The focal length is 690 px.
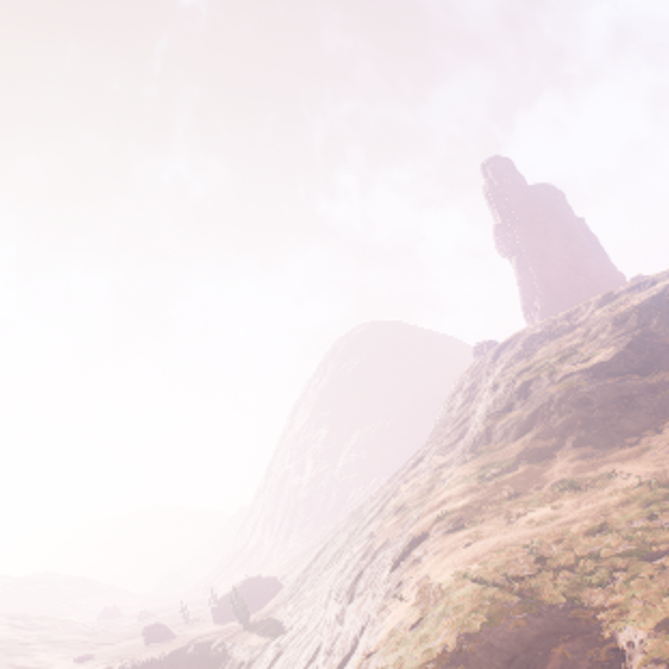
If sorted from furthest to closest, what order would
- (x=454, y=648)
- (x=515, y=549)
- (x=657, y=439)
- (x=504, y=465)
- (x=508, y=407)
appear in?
(x=508, y=407) > (x=504, y=465) > (x=657, y=439) > (x=515, y=549) > (x=454, y=648)

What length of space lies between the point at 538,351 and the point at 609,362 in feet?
40.9

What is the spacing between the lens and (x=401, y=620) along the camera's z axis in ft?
106

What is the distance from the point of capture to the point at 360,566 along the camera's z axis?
5159 centimetres

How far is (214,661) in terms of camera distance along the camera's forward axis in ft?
215

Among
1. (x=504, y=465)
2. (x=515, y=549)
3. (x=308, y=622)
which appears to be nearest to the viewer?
(x=515, y=549)

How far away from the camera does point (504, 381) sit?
220 ft

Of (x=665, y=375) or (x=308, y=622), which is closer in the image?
(x=665, y=375)

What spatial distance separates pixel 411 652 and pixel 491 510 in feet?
48.8

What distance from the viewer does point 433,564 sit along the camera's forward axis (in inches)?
1477

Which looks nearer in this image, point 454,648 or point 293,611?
point 454,648

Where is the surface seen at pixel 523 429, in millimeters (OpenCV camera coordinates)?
(13748, 6996, 55604)

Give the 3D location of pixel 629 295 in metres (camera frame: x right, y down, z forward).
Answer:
(28.19, -4.06, 72.63)

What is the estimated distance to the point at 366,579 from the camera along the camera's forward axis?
1892 inches

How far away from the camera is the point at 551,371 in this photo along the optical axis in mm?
61673

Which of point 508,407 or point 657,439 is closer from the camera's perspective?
point 657,439

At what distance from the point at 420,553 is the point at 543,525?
6.69 m

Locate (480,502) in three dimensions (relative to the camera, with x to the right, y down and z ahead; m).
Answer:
(8.32, 9.94, 44.07)

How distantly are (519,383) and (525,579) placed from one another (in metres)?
34.0

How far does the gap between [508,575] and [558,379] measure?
30537mm

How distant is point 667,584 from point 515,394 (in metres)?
34.6

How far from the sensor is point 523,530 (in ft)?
125

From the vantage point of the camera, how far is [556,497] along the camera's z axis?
4090 centimetres
